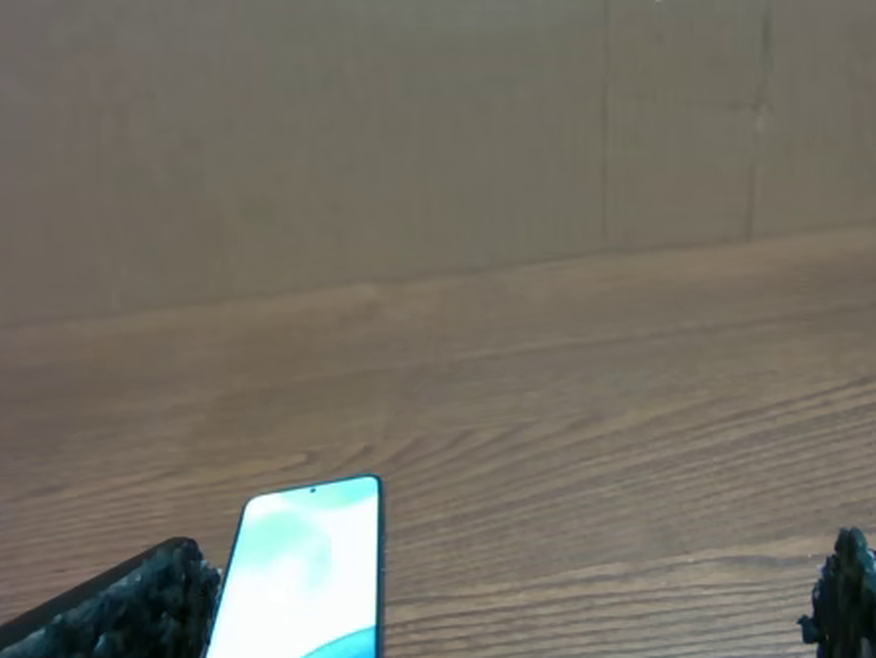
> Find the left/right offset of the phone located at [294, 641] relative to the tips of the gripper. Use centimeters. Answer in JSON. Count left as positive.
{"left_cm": 9.8}
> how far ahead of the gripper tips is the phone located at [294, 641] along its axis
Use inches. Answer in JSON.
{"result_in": 4.8}
